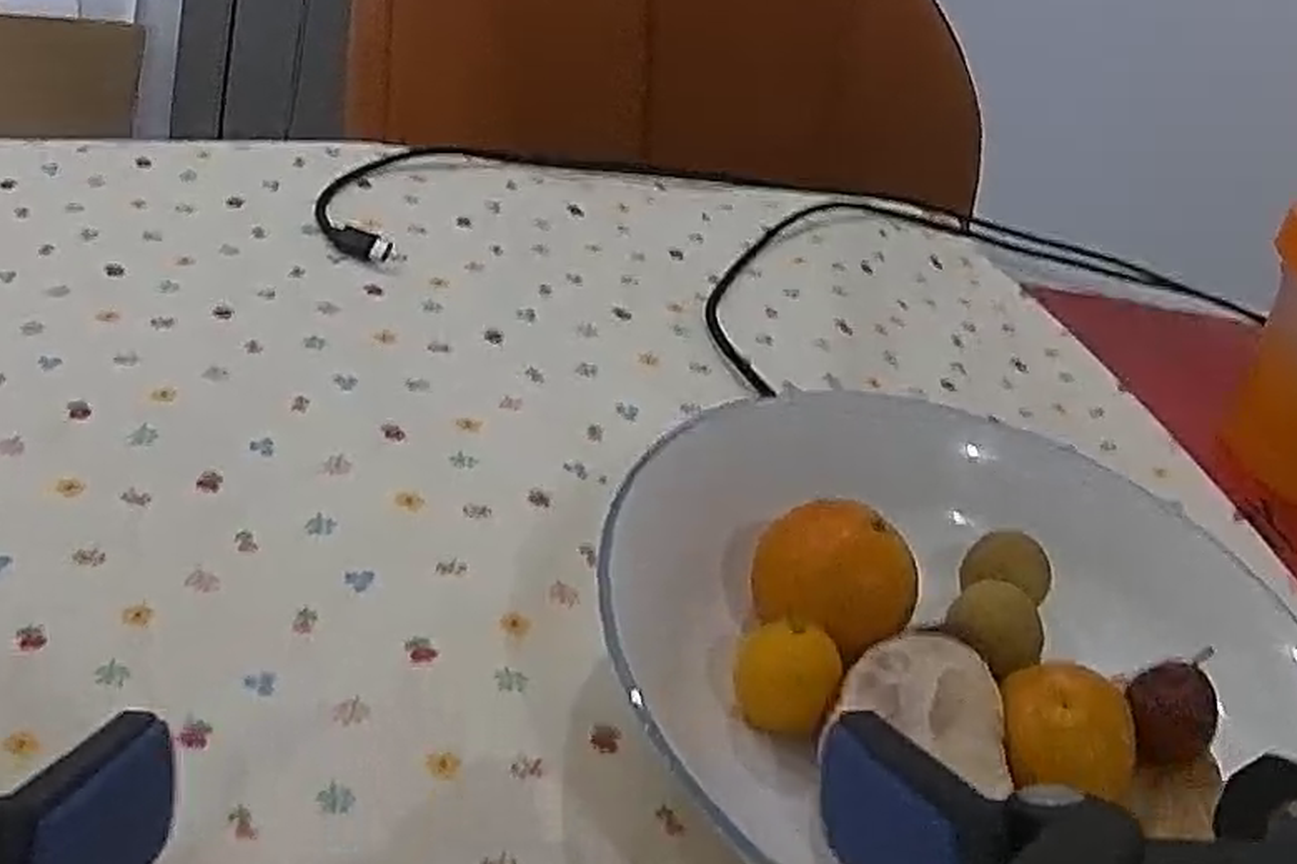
**Question:** After spinning the image a half circle, would the white plate at x=1149, y=585 lie left or right of centre?
**Answer:** Left.

**Question:** If the photo were mistakenly rotated 180 degrees and then flipped left-to-right, which side of centre would the white plate at x=1149, y=585 be on, left or right?
**Answer:** Right.

